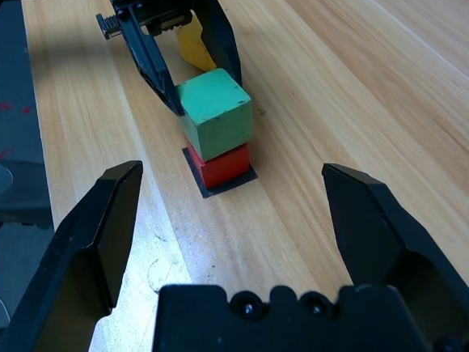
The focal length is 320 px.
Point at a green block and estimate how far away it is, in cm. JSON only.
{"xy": [216, 121], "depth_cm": 20.2}
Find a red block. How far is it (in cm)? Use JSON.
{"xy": [227, 166], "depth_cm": 25.2}
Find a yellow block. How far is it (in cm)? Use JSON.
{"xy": [192, 50], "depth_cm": 32.5}
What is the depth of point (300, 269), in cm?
22.6
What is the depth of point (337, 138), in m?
0.28
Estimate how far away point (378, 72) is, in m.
0.31
